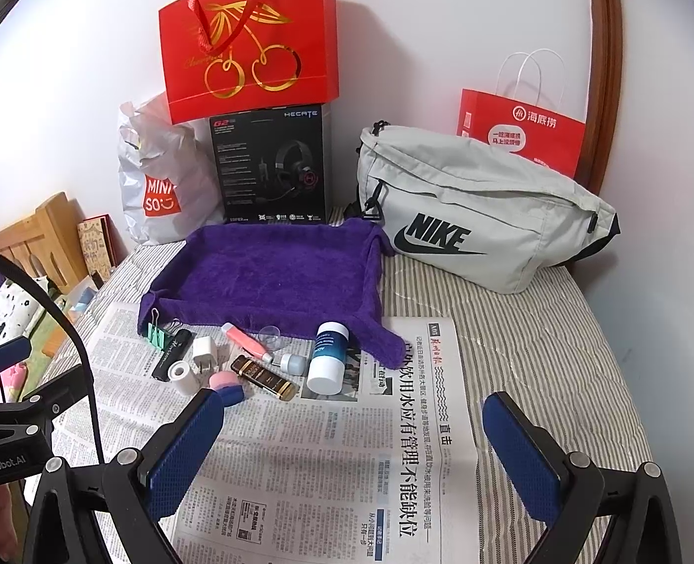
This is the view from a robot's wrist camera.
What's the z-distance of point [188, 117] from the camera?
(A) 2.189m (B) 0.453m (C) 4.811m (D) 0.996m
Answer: (B) 0.453m
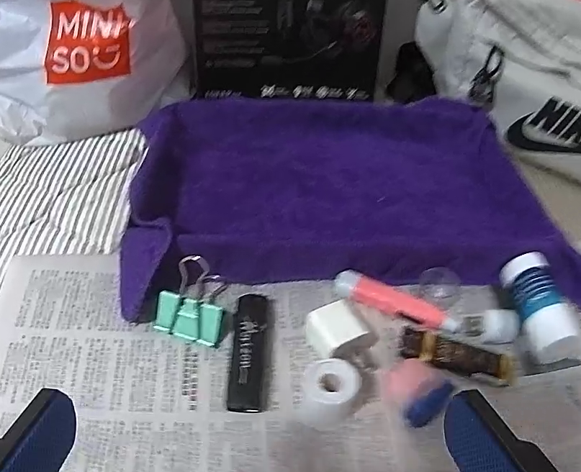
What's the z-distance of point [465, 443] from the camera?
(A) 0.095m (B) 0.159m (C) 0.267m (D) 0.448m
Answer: (A) 0.095m
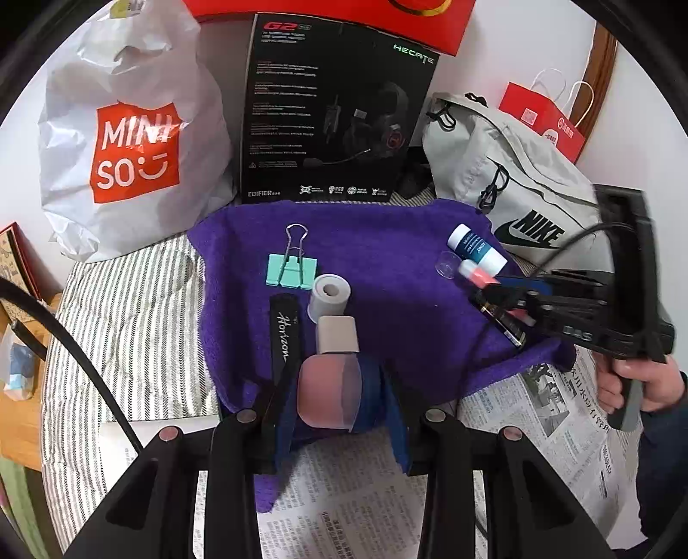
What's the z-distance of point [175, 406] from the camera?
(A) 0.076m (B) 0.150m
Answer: (B) 0.150m
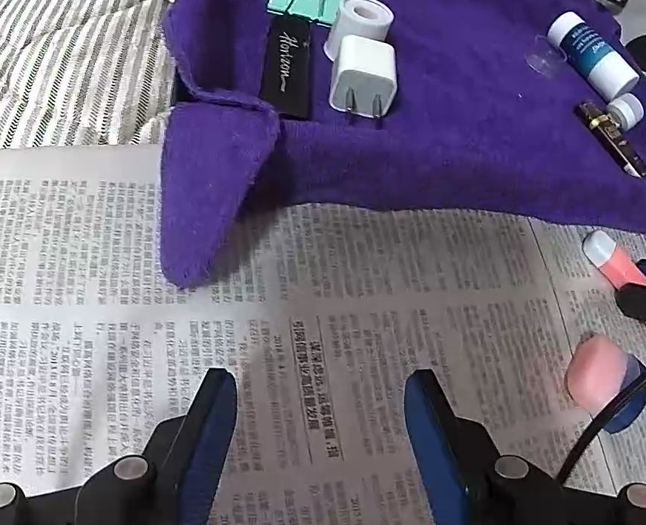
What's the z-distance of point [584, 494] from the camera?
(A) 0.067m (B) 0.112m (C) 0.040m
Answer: (A) 0.067m
